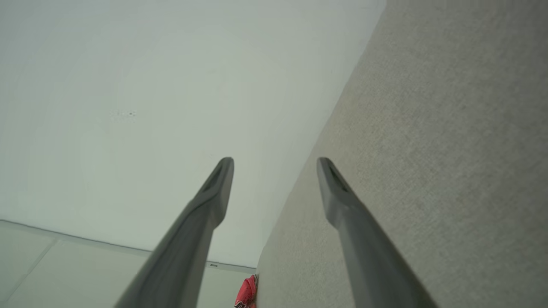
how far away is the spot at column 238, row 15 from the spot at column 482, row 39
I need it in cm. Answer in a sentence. The estimated distance from the spot at column 238, row 15 to the spot at column 482, row 39 is 48.3 centimeters.
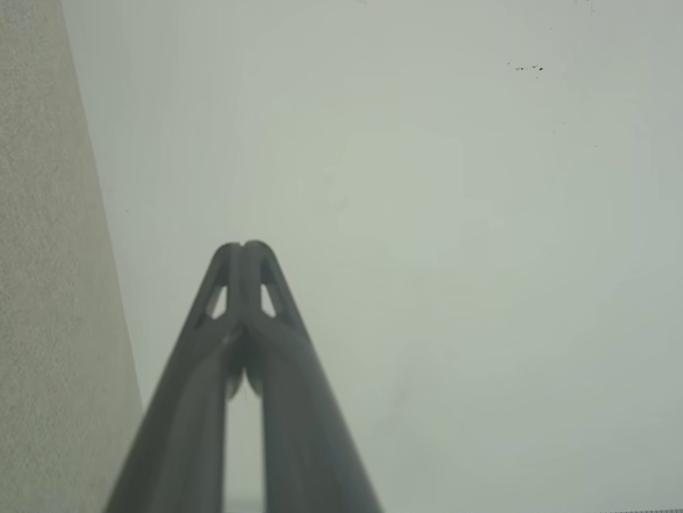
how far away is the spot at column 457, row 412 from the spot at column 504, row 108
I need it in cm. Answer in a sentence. The estimated distance from the spot at column 457, row 412 to the spot at column 504, row 108 is 60.2 centimeters.
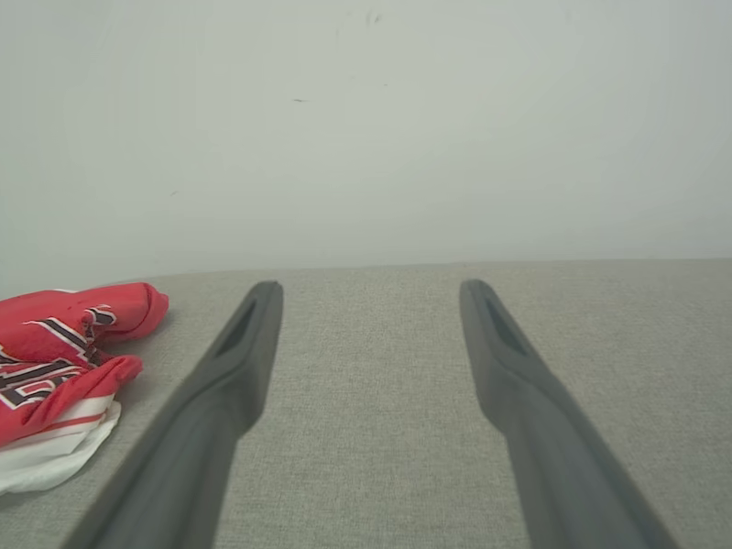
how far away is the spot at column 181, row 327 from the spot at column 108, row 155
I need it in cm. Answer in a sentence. The estimated distance from the spot at column 181, row 327 to the spot at column 108, row 155 is 39.3 centimeters.
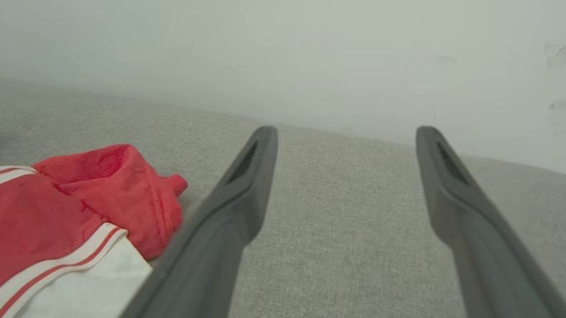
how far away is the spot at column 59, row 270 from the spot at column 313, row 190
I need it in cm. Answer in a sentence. The estimated distance from the spot at column 59, row 270 to the spot at column 313, row 190 is 18.8 centimeters.
